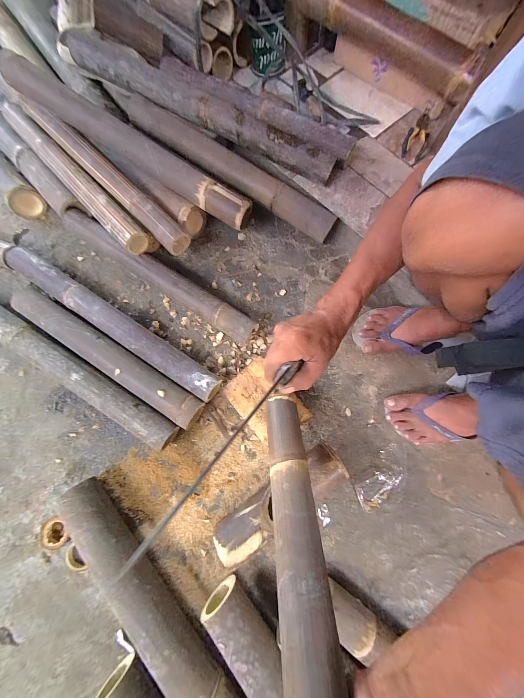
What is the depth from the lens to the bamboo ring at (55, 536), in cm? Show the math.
Edges: (54, 516), (54, 551)
Real size across the view ≈ 7.0 cm
Apparent size = 551 - 516 = 35 px
Focal length ≈ 240 px
Depth = focal length * real size / apparent size = 240 * 7.0 / 35 = 48.0 cm
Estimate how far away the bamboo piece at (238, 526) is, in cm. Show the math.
Edges: (268, 483), (226, 568)
Real size across the view ≈ 18.5 cm
Apparent size = sqrt((268 - 226)^2 + (568 - 483)^2) = 95 px
Depth = focal length * real size / apparent size = 240 * 18.5 / 95 = 46.7 cm
